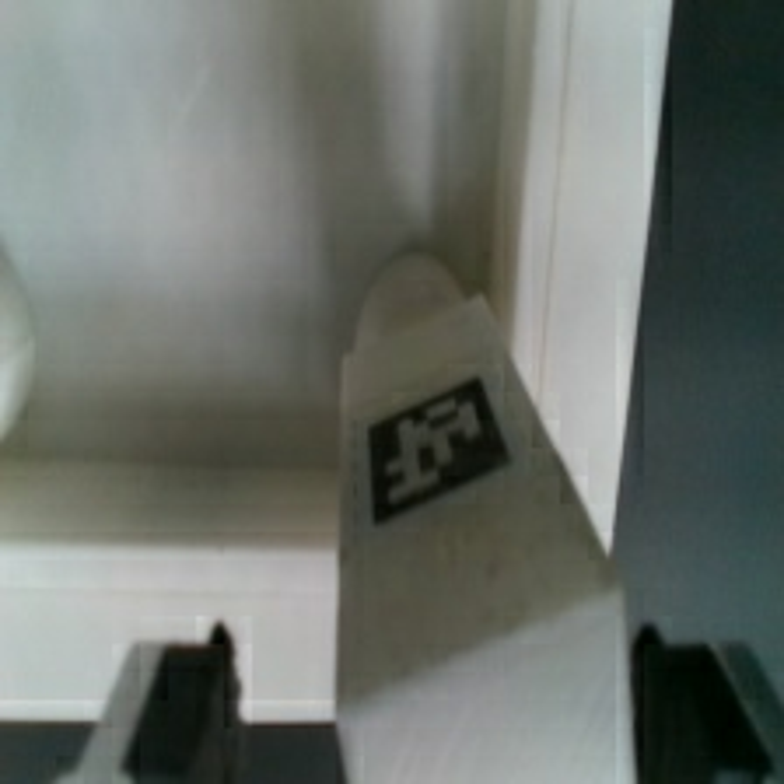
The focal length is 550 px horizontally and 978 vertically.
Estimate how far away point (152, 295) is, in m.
0.142
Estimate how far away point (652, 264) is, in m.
0.152
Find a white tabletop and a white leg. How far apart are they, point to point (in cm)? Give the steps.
White tabletop: at (211, 246), depth ≈ 14.1 cm
White leg: at (449, 526), depth ≈ 7.3 cm
Offset across the image ≈ 6.2 cm
Depth offset = 14.1 − 7.3 = 6.8 cm
Distance = √(offset across the image² + depth offset²) = √(6.2² + 6.8²) = 9.2 cm
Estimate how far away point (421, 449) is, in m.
0.086
